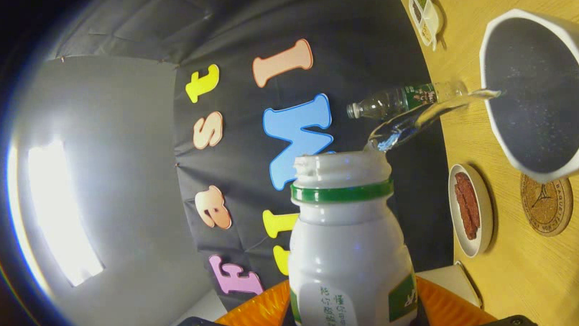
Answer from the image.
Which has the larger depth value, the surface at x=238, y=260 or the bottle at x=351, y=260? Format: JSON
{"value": "surface at x=238, y=260"}
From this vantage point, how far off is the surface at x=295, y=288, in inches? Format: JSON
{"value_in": 3.2}
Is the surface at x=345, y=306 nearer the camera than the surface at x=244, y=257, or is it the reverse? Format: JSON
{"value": "surface at x=345, y=306"}
